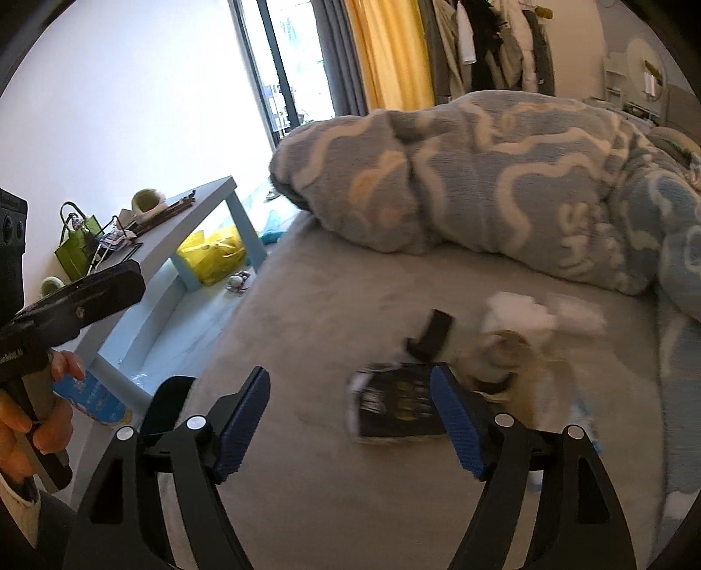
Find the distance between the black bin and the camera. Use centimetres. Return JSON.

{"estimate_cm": 39.2}

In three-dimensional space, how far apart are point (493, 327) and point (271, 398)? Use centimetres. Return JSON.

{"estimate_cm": 16.7}

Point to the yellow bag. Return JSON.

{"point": [215, 254]}

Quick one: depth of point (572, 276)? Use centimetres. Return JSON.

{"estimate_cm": 21.7}

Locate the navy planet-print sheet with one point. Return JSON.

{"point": null}

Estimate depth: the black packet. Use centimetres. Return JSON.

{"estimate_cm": 15.4}

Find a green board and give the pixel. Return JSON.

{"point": null}

